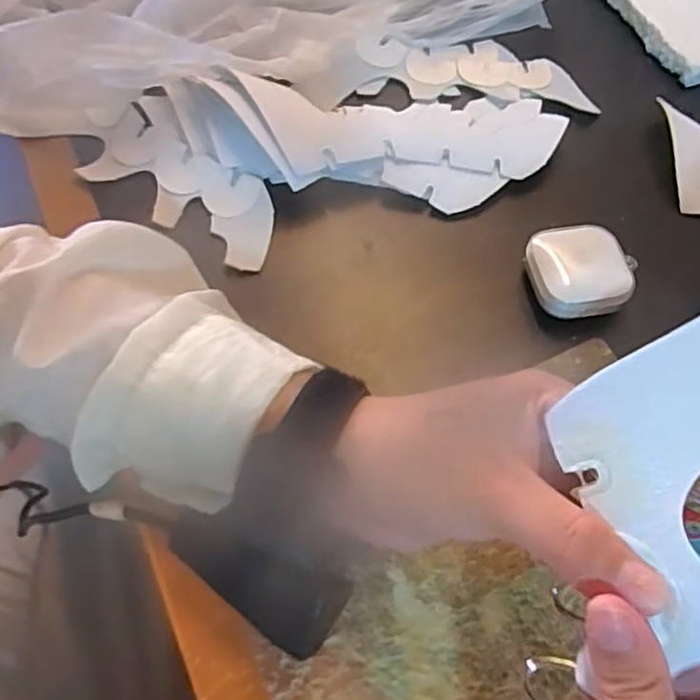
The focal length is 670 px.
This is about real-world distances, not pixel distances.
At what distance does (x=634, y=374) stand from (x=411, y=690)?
0.528ft

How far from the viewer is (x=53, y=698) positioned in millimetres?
508

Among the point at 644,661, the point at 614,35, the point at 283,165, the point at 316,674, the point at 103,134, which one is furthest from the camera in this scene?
the point at 614,35

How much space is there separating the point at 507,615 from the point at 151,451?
0.162m

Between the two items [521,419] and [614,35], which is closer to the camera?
[521,419]

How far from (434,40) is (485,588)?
0.370 metres

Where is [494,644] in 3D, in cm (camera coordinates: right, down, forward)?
(6.1, 12.0, 28.1)

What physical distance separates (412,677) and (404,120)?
309 mm

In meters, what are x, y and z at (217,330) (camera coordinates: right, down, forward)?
(-0.052, -0.009, 0.277)

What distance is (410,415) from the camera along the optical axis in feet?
0.787

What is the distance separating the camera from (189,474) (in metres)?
0.277

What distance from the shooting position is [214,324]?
280 millimetres

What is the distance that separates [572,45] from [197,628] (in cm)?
45.9

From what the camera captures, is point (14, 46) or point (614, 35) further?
point (614, 35)

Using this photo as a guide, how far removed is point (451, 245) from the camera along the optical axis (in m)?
0.390

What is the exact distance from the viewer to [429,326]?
0.362 meters

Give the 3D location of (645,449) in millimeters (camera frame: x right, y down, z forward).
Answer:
(87, 29, 191)

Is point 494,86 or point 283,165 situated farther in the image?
point 494,86

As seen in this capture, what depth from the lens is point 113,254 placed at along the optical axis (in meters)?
0.322

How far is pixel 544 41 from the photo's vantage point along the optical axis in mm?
484

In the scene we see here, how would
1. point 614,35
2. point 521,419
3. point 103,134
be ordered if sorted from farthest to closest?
point 614,35 → point 103,134 → point 521,419

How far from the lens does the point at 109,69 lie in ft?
1.268

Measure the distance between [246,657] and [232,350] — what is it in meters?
0.124
